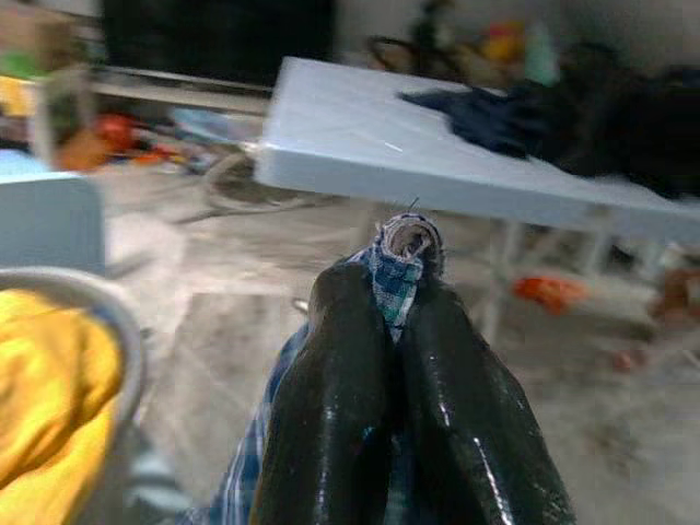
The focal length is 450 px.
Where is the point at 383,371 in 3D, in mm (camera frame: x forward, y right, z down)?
(66, 4, 16)

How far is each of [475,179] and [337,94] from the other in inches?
13.85

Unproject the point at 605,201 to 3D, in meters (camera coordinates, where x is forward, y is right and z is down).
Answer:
(0.499, 0.282, -0.068)

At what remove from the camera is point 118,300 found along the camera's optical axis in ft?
1.46

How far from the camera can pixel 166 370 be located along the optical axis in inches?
40.69

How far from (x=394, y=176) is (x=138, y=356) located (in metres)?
0.29

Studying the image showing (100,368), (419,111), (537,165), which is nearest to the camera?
(100,368)

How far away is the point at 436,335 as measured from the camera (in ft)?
0.23

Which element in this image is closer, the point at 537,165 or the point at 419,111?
the point at 537,165

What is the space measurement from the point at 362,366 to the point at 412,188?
418 millimetres

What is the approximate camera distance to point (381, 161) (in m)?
0.46

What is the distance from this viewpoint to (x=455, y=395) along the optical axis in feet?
0.20

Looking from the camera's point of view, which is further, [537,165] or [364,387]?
[537,165]

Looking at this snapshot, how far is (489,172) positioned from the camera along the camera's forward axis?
19.75 inches

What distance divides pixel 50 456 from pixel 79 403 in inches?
1.57

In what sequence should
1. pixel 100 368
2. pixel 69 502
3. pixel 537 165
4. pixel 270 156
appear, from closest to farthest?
pixel 69 502 → pixel 100 368 → pixel 270 156 → pixel 537 165

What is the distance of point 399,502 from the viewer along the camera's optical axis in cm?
6.8

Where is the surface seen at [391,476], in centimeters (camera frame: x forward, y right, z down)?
(6.6, 0.6, 3.2)

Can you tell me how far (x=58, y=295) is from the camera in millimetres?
448

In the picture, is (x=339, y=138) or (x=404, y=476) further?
(x=339, y=138)

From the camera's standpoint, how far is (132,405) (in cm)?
33.8

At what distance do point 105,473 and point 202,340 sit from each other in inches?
33.63

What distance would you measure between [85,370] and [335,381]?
35.5 cm
